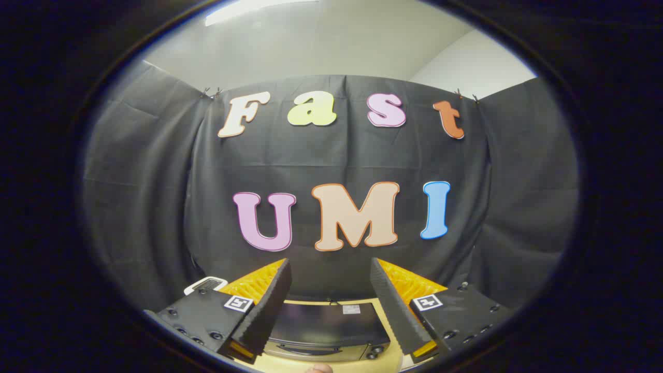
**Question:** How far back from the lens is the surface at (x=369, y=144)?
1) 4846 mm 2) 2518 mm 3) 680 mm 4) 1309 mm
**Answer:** 3) 680 mm

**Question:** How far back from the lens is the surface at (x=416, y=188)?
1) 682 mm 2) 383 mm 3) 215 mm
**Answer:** 1) 682 mm

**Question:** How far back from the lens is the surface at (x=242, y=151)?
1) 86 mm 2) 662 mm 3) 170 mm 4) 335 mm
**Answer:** 2) 662 mm

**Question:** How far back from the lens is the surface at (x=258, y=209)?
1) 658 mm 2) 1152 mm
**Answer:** 1) 658 mm

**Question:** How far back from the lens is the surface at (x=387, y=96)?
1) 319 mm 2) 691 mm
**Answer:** 2) 691 mm

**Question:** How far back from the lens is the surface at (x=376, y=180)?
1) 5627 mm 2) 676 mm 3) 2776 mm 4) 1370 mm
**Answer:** 2) 676 mm

